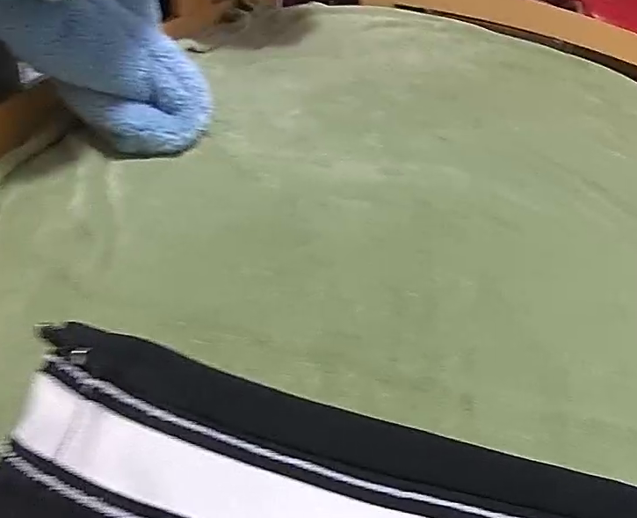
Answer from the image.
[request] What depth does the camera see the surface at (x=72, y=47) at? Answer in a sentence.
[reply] The distance between the lens and the surface at (x=72, y=47) is 395 mm.
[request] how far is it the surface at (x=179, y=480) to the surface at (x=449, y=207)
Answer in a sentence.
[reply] Between the surface at (x=179, y=480) and the surface at (x=449, y=207), the distance is 290 mm.
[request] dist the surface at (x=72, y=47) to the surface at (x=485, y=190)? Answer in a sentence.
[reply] As the crow flies, the surface at (x=72, y=47) to the surface at (x=485, y=190) is 361 mm.
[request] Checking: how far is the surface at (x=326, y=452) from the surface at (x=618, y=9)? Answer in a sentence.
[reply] In the real scene, the surface at (x=326, y=452) and the surface at (x=618, y=9) are separated by 2176 mm, point to point.
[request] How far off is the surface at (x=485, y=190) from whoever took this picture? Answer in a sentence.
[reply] Seen from the camera, the surface at (x=485, y=190) lies at a depth of 434 mm.
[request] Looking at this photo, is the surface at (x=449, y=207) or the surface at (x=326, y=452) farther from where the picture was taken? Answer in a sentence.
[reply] For the surface at (x=449, y=207) versus the surface at (x=326, y=452), the deeper object is the surface at (x=449, y=207).
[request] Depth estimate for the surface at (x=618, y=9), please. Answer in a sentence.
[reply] The depth of the surface at (x=618, y=9) is 1713 mm.
